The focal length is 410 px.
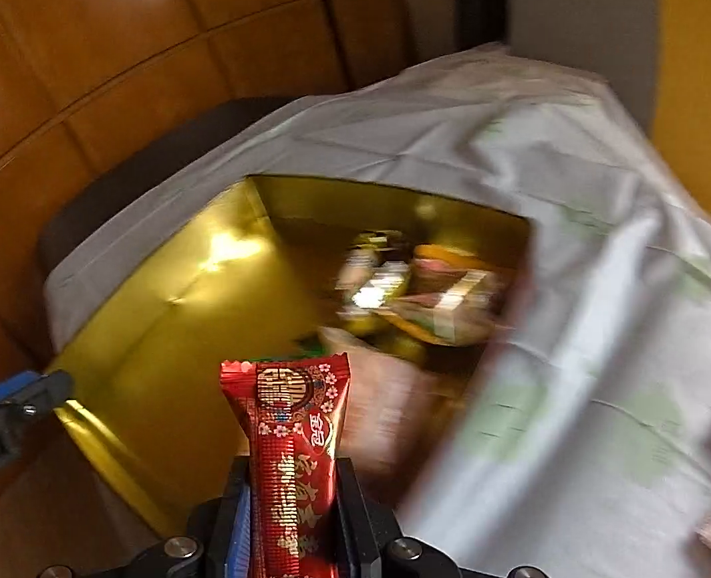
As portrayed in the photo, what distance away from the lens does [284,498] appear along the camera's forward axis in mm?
91

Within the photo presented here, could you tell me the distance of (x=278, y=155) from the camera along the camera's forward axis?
0.52 meters

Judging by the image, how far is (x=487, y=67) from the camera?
2.233 feet

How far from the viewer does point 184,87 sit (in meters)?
0.82

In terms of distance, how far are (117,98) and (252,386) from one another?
88.8cm

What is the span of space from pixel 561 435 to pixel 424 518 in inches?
3.65

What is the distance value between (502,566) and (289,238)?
0.31m

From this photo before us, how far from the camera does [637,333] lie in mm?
237

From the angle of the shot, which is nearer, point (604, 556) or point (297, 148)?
point (604, 556)

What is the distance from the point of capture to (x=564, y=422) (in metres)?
0.21

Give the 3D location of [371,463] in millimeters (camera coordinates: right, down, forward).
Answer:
(9, 78, 176)

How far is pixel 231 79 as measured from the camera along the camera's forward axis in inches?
35.35

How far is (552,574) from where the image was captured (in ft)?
0.48

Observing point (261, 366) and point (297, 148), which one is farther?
point (297, 148)

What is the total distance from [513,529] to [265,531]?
14.6 centimetres

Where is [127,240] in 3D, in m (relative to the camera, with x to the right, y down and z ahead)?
(-0.280, -0.070, 0.459)

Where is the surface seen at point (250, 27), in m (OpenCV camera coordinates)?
(-0.226, -0.675, 0.869)

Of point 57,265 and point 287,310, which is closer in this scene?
point 287,310

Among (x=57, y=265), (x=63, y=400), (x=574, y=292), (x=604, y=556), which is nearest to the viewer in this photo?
(x=604, y=556)

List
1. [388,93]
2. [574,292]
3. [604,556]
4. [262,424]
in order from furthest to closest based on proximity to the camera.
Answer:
[388,93] → [574,292] → [604,556] → [262,424]

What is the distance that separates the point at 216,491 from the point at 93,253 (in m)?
0.40

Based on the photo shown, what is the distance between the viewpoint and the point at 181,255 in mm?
342

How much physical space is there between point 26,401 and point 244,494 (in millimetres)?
143
